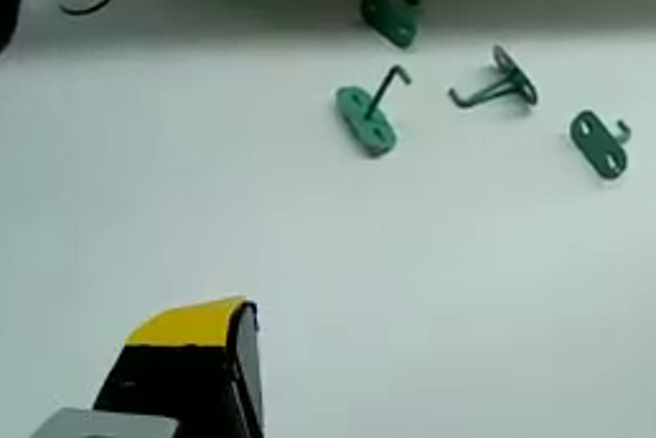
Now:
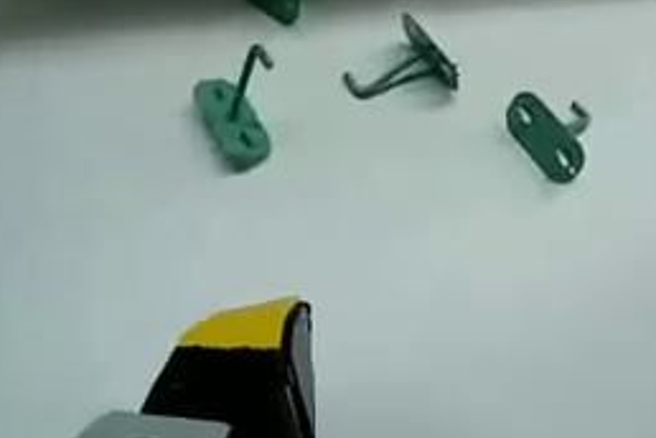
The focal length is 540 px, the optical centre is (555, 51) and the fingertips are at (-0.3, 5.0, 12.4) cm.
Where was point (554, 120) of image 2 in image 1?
[606, 133]
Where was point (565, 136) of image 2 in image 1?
[614, 145]
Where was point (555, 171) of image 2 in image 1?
[605, 171]
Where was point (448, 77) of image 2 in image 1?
[529, 96]
